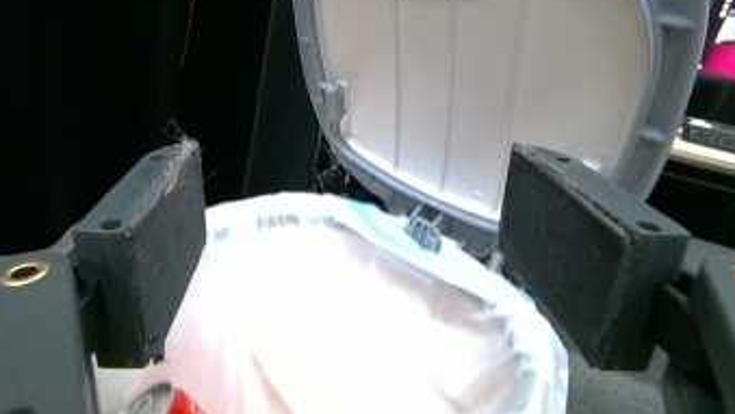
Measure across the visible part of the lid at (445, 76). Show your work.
Real size ≈ 19.5 cm
Edges: (306, 76), (692, 76)
Apparent size = 692 - 306 = 386 px
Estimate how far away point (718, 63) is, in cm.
142.0
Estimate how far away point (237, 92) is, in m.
1.533
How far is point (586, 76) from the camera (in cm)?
19.3
